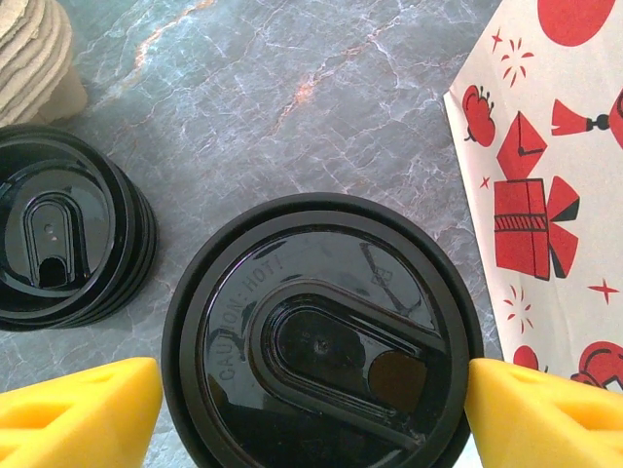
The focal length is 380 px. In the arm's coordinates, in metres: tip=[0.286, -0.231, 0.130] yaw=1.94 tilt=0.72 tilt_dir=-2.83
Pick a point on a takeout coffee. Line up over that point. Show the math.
Takeout coffee: pixel (321, 331)
Where the gripper would land: (311, 375)
Offset right in the picture ≈ 0.003 m
Offset up in the picture ≈ 0.011 m
Picture right, in the arm's axes = (cos(yaw), sin(yaw)) = (cos(1.94), sin(1.94)) = (-0.361, 0.933)
Picture up, in the arm's axes = (-sin(yaw), cos(yaw)) = (-0.933, -0.361)
Move = offset right × picture right + offset up × picture up = 0.003 × (-0.361, 0.933) + 0.011 × (-0.933, -0.361) = (-0.011, -0.001) m
New position = tip + move = (0.286, -0.231) + (-0.011, -0.001) = (0.275, -0.232) m
Distance to move = √((-0.011)² + (-0.001)²) = 0.011 m
Lined up before the move (within 0.02 m)? 0.011 < 0.02, so yes
